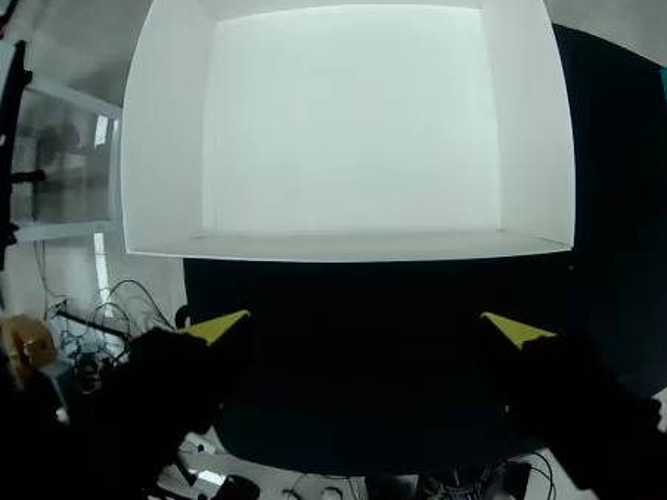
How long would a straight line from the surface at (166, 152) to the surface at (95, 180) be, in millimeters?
Approximately 1496mm.
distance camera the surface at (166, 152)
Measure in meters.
Approximately 0.278m.
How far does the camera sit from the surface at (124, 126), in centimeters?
21.3cm.
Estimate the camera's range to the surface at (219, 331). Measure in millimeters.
The camera is 87mm from the surface at (219, 331).
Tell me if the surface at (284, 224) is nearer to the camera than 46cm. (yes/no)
yes
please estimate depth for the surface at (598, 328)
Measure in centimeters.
The depth is 33.7cm.
